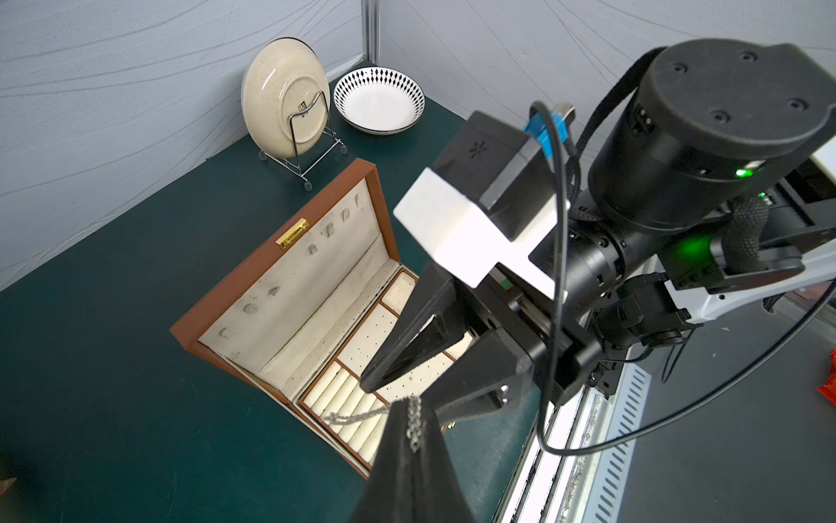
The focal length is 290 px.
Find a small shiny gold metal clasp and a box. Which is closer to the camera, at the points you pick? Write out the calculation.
Small shiny gold metal clasp: at (288, 238), depth ≈ 26.5 cm
Box: at (294, 322), depth ≈ 33.4 cm
Compare the depths: 26.5 < 33.4
Closer: small shiny gold metal clasp
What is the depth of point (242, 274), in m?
0.252
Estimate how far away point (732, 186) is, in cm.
11.4
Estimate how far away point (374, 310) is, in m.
0.408
